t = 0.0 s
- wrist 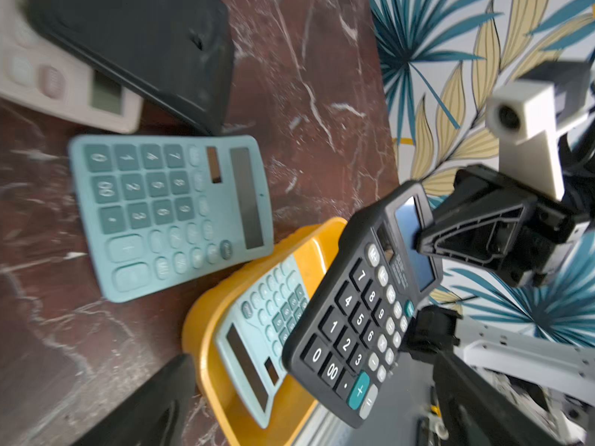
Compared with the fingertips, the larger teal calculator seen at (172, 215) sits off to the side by 12 cm left.
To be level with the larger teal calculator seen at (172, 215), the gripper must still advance 13 cm.
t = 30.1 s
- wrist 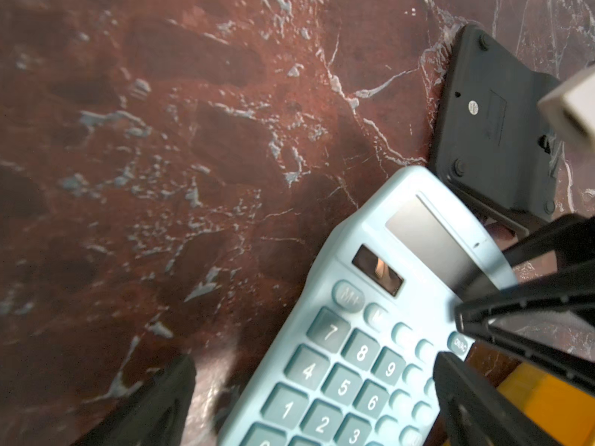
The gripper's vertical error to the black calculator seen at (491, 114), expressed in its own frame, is 7 cm up.
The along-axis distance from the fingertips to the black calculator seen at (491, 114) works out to 13 cm.
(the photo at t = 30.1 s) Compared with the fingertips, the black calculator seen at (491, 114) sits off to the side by 13 cm right.
